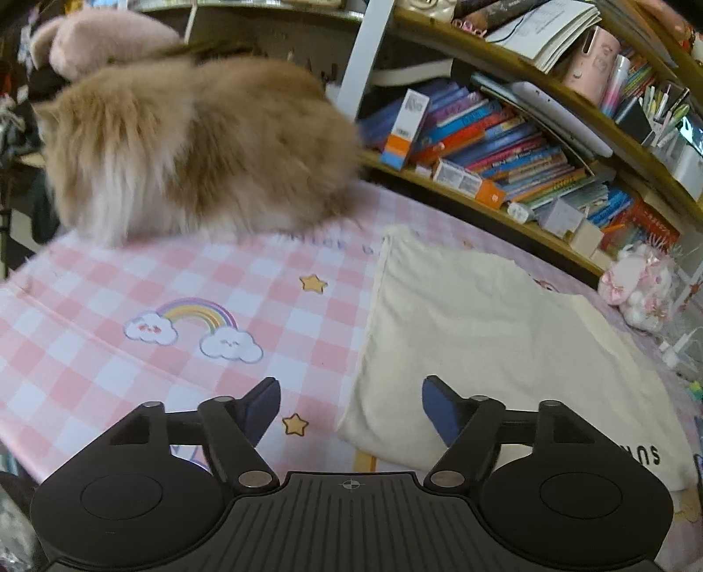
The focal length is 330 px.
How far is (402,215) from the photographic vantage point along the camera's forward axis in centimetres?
48.8

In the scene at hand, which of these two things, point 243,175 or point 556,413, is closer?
point 556,413

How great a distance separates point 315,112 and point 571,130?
459 mm

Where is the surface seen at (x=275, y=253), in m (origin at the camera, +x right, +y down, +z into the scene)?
(-0.076, -0.048, 0.316)

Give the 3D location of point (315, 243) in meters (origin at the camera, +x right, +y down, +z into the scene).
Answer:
(-0.040, -0.064, 0.352)

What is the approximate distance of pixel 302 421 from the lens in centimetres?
19.2

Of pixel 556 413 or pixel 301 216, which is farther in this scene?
pixel 301 216

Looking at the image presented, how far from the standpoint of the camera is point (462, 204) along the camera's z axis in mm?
598

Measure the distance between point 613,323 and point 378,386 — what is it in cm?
54.4

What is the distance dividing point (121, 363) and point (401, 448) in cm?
19.3

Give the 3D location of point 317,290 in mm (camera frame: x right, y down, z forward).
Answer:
(-31, -10, 293)

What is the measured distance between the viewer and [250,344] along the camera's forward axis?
0.737ft

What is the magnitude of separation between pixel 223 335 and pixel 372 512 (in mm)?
198

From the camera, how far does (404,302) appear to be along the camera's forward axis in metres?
0.317

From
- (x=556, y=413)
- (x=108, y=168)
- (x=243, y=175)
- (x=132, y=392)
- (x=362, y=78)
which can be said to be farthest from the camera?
(x=362, y=78)

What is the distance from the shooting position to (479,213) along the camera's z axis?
1.961ft

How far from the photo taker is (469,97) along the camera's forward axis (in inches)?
19.98

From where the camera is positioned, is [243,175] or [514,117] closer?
[243,175]

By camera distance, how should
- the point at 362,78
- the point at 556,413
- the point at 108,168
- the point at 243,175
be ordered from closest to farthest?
the point at 556,413
the point at 108,168
the point at 243,175
the point at 362,78

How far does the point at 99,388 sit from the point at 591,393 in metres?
0.457

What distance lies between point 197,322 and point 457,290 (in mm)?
275

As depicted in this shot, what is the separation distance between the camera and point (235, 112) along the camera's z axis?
27.4 centimetres

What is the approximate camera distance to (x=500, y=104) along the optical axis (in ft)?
1.646
